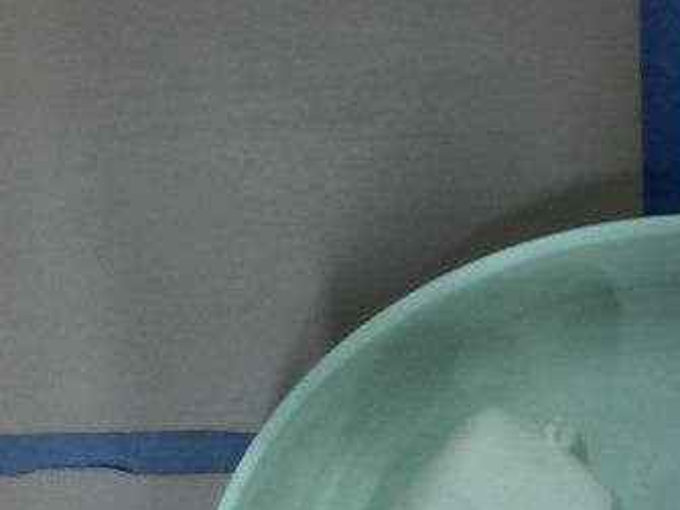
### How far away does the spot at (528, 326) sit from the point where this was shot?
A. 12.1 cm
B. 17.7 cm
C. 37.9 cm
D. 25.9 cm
B.

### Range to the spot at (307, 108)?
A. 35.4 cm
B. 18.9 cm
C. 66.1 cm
B.

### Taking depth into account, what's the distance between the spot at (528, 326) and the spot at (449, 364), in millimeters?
17 mm

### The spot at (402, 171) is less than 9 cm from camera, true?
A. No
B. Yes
A.

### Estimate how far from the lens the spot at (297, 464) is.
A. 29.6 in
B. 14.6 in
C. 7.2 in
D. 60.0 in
C.

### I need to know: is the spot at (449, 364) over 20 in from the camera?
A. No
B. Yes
A.

